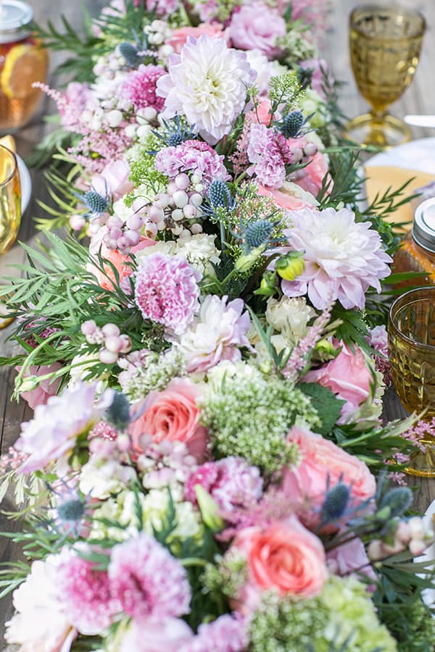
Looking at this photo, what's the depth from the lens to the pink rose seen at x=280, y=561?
~36.3 in
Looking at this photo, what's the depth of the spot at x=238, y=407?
~39.6 in
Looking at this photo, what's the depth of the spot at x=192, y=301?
~42.9 in
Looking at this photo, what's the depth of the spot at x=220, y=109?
~48.2 in
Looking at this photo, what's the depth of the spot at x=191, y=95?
~47.9 in
